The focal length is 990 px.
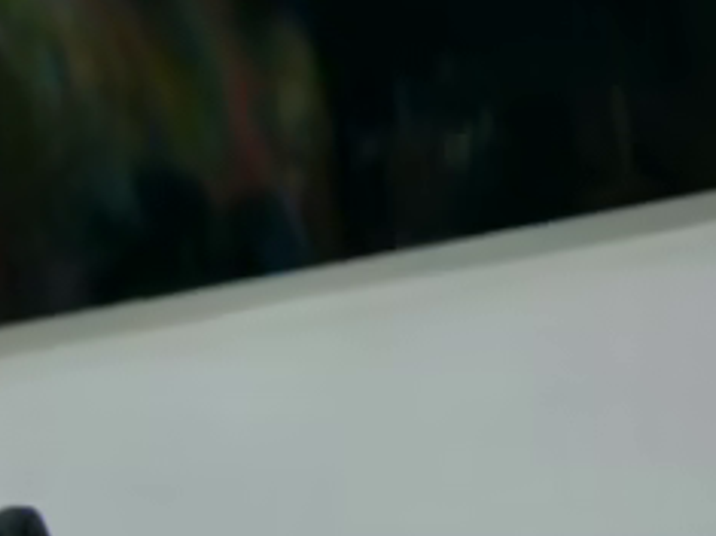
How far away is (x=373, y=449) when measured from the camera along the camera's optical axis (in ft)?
2.254

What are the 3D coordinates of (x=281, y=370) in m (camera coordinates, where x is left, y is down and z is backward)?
(0.048, 0.069, -0.693)

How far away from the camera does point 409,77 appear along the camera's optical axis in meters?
0.661

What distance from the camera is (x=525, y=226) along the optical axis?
656 mm

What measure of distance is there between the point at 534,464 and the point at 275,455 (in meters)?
0.177

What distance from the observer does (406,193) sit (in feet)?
2.196

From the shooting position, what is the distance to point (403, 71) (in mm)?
662

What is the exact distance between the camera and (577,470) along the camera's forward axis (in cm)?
66.3

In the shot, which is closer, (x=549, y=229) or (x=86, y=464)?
(x=549, y=229)

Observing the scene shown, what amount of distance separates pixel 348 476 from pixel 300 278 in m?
0.139

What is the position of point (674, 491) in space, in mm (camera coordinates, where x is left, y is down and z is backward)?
(-216, 153, -652)

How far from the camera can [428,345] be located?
0.673m

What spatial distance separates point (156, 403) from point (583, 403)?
0.291 metres

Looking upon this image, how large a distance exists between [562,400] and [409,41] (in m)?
0.262

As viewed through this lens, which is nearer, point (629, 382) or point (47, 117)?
point (629, 382)

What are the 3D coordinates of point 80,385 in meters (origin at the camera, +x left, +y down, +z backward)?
(0.185, 0.080, -0.720)

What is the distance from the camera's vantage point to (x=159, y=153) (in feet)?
2.291

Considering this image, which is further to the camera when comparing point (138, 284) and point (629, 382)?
point (138, 284)

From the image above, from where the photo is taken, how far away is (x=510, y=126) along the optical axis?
65.2 cm

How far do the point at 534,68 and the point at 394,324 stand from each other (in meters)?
0.196

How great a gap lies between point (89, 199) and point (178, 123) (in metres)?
0.081
